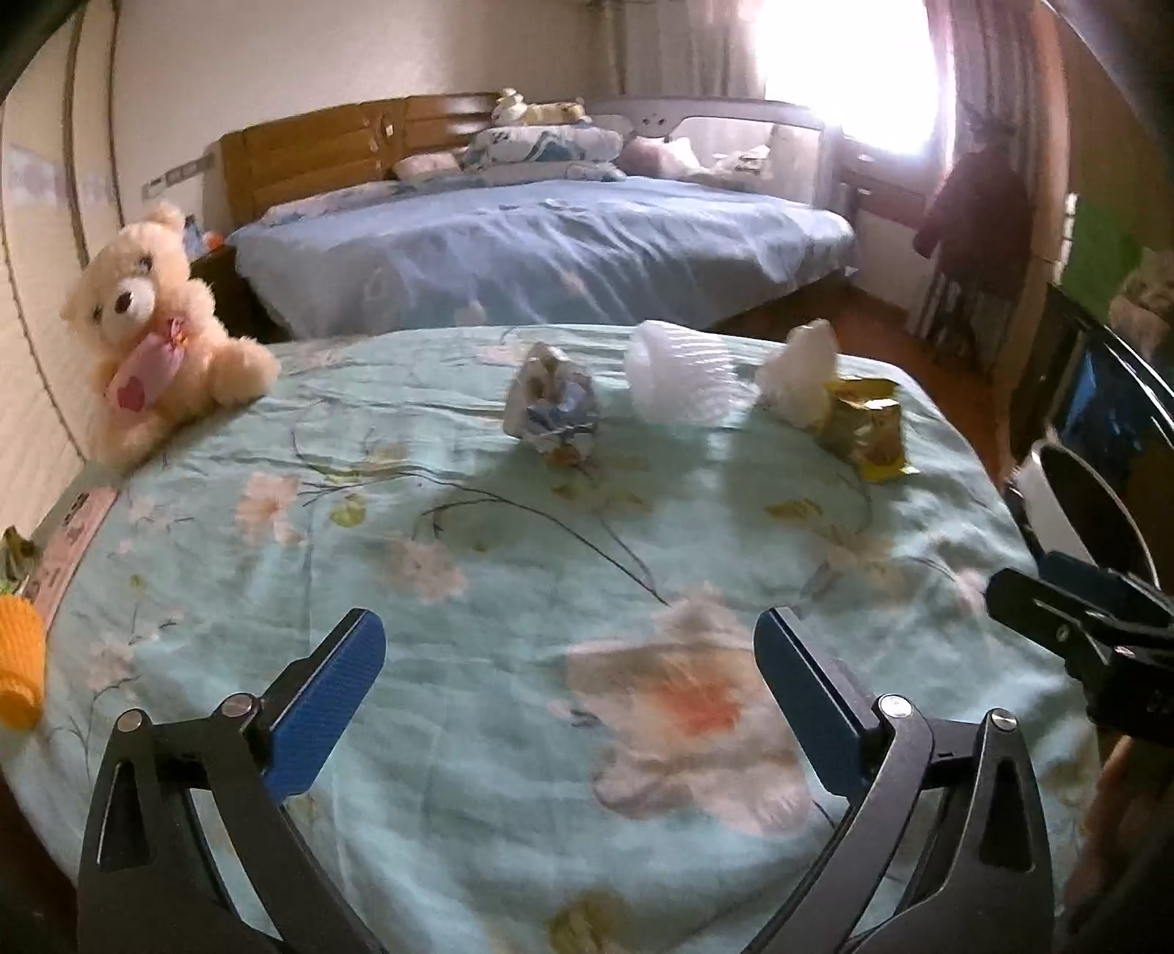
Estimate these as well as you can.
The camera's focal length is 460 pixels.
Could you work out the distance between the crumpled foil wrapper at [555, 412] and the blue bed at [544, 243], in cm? ~38.7 centimetres
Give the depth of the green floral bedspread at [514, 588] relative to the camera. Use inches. ~7.6 inches
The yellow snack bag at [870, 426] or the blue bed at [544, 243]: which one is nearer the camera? The yellow snack bag
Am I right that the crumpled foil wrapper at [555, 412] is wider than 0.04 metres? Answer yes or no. Yes
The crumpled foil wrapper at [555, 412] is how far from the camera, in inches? ~9.4 inches
